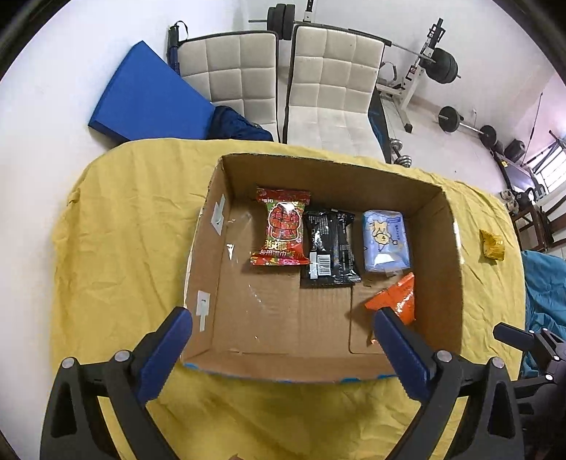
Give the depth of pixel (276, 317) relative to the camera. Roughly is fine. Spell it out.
Thirty centimetres
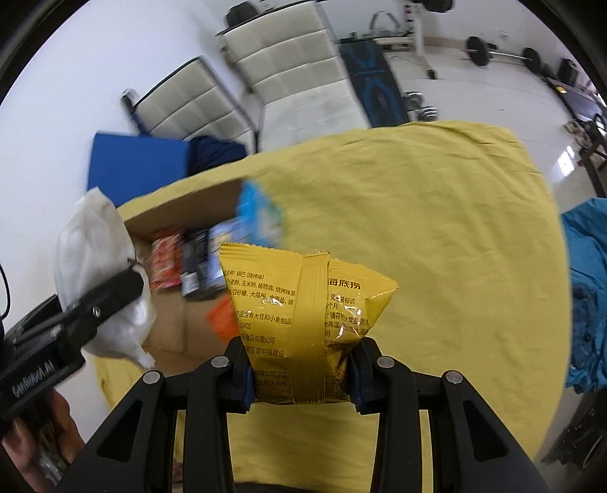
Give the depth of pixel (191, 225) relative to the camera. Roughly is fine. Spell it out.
Thirty-nine centimetres
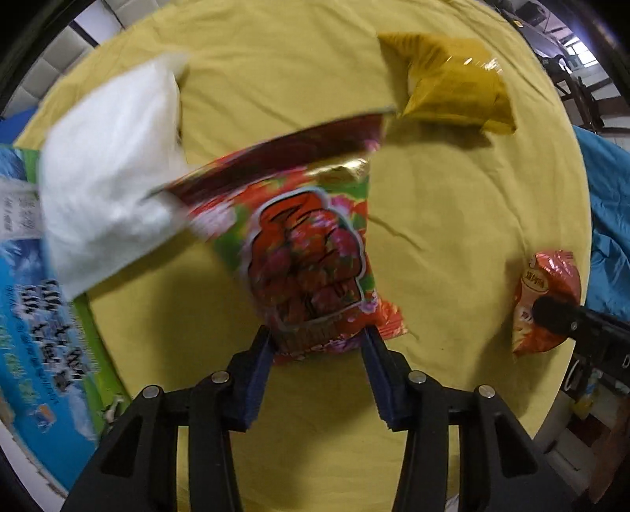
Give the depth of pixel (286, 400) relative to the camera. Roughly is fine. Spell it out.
Fifteen centimetres
